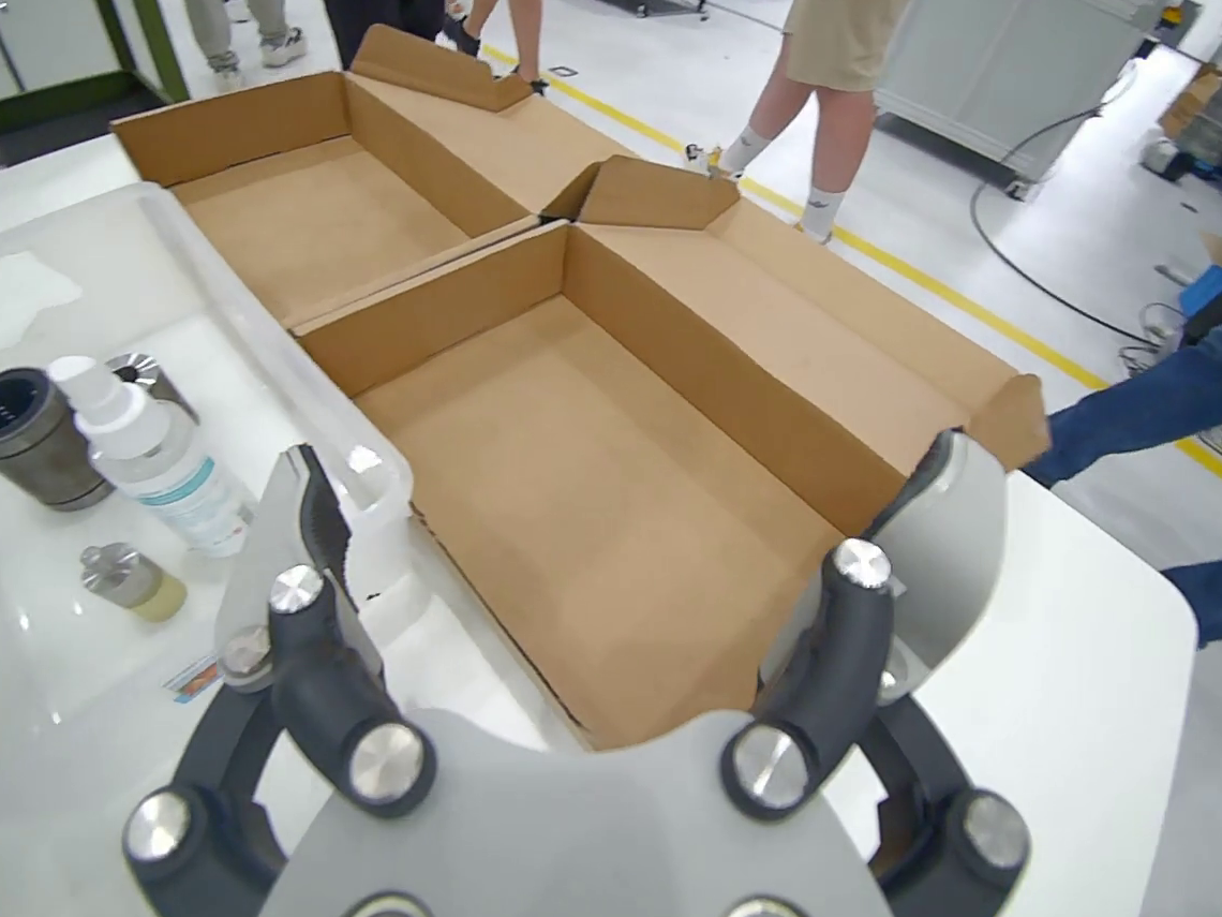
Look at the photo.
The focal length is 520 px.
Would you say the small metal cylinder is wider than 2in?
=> no
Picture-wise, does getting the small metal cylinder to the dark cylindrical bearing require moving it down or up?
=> up
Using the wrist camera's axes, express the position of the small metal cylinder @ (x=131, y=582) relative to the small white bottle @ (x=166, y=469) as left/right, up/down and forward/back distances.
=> 1.3in to the left; 2.2in down; 0.6in forward
